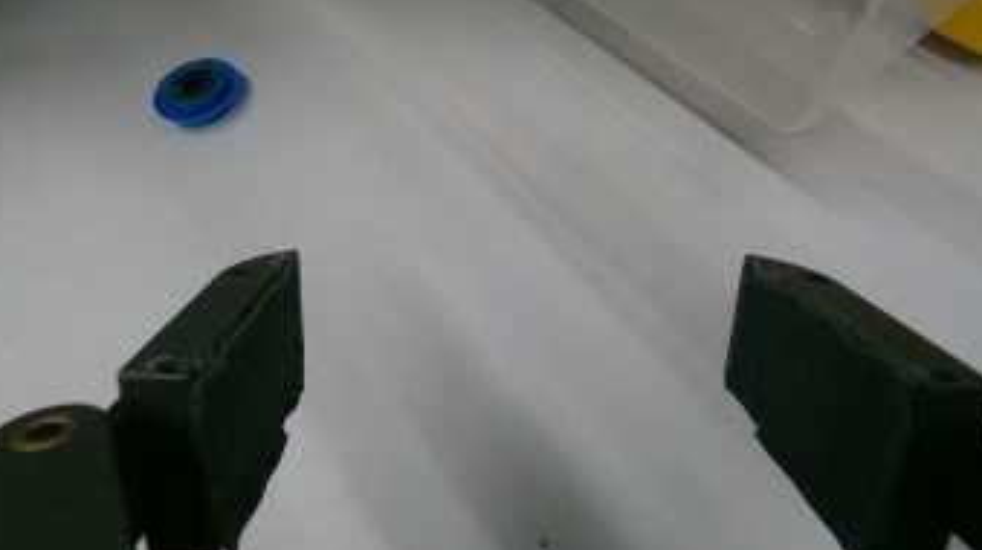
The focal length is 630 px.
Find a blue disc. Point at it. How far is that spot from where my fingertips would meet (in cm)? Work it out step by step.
Where the fingertips would meet: at (503, 279), depth ≈ 11.2 cm
Blue disc: at (201, 91), depth ≈ 21.2 cm
Ahead = object depth - fingertip depth = 21.2 - 11.2 = 10.0 cm
Right of the fingertips ≈ -9.4 cm
Down from the fingertips ≈ -5.8 cm
Straight-line distance = √(ahead² + right² + down²) = √(10.0² + (-9.4)² + (-5.8)²) = 14.9 cm
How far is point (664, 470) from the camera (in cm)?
13.9
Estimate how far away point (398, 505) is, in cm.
14.3
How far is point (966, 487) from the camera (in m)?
0.064
